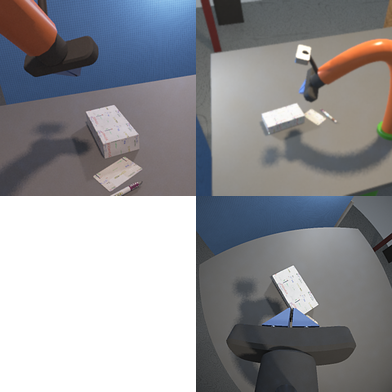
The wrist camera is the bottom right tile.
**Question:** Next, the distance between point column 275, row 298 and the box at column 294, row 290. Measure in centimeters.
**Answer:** Around 7.8 centimeters

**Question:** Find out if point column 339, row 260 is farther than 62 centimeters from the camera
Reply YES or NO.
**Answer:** NO

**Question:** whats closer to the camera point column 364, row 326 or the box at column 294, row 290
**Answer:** The box at column 294, row 290

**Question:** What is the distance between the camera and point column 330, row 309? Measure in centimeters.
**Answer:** Around 36.4 centimeters

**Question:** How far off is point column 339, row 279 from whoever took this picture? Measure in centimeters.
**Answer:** Around 40.2 centimeters

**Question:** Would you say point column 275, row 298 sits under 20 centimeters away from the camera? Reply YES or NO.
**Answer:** NO

